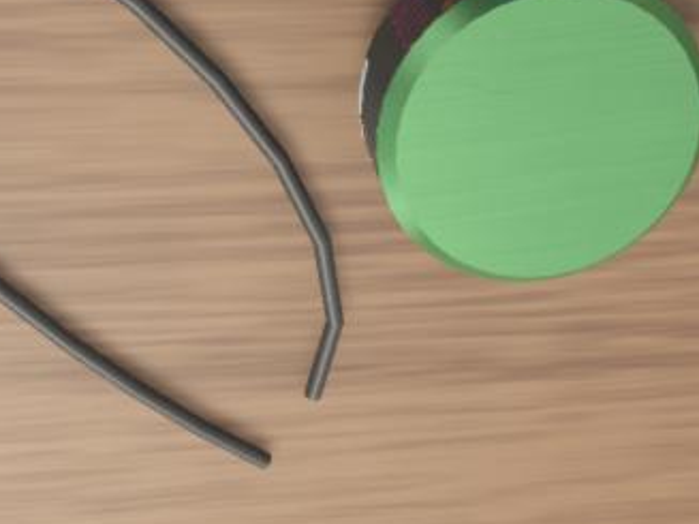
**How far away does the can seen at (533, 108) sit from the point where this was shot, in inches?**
13.7 inches.

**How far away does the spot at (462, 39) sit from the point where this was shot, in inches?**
13.3 inches.

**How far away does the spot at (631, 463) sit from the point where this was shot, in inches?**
18.0 inches.

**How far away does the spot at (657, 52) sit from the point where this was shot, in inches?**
13.6 inches.

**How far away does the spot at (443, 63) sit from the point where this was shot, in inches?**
13.3 inches.

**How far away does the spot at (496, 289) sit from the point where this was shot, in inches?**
16.4 inches.

